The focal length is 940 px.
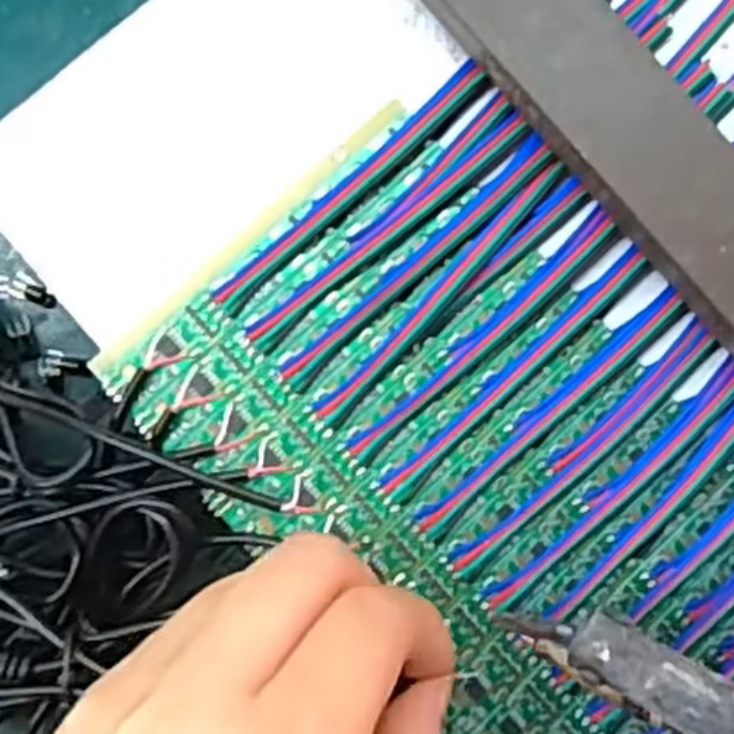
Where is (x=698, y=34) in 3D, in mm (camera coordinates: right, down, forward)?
(83, -83, 219)

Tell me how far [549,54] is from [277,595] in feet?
0.424

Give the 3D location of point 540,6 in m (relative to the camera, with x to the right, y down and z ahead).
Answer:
(0.040, -0.083, 0.205)

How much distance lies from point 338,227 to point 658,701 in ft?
0.415

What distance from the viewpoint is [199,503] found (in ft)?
0.769

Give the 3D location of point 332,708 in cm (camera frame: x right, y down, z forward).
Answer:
(-0.5, 5.8, 17.2)

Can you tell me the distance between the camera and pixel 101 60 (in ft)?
0.779

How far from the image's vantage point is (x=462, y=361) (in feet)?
0.752

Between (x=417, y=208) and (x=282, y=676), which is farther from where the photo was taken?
(x=417, y=208)

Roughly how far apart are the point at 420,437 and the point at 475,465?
0.049ft

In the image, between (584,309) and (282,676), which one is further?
(584,309)

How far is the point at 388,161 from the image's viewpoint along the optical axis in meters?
0.228

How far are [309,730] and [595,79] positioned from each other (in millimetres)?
144

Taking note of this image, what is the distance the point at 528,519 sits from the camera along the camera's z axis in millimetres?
229

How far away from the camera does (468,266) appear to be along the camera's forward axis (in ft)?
0.747

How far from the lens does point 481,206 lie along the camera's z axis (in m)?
0.226

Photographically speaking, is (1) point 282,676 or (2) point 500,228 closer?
(1) point 282,676

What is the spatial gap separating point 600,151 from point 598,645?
0.105m

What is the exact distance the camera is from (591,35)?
206mm

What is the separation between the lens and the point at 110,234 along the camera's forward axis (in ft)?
0.789

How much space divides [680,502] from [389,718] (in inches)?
3.22
